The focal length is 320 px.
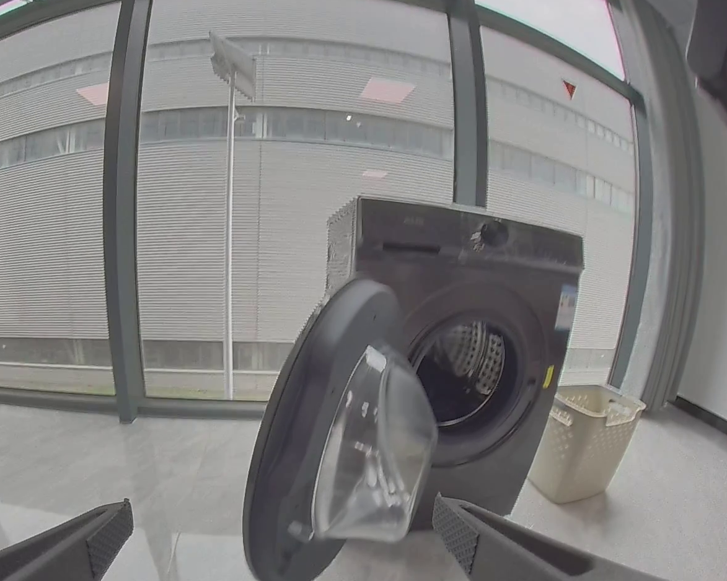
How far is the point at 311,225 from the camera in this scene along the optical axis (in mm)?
1343

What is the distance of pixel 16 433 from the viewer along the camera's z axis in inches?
28.54

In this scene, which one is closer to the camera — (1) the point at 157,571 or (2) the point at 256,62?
(1) the point at 157,571

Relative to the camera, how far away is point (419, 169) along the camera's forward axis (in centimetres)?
145.1

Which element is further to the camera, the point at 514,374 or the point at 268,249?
the point at 268,249

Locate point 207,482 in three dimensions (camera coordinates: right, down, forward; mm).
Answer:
(-476, 613, 821)

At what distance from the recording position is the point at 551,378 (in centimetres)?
79.0

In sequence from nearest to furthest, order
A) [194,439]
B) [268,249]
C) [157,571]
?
[157,571]
[194,439]
[268,249]

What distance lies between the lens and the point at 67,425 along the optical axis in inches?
35.41

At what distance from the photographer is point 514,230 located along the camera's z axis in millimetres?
702

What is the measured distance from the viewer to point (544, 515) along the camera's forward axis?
87.4 centimetres

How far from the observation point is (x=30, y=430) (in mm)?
781

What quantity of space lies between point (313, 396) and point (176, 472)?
36.58 inches

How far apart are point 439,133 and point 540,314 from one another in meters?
1.04

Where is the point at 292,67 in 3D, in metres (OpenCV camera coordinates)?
(-0.245, -0.968, 1.236)

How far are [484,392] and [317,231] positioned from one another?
88.8 cm

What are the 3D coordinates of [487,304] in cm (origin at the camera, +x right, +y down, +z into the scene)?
(27.4, 2.5, 71.5)

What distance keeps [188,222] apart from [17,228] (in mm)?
880

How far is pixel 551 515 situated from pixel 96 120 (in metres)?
2.30

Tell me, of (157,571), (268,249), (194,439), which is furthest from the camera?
(268,249)

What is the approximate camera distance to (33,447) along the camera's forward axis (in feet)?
2.27

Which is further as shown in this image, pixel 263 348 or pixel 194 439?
pixel 263 348

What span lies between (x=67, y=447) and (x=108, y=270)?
0.73 metres
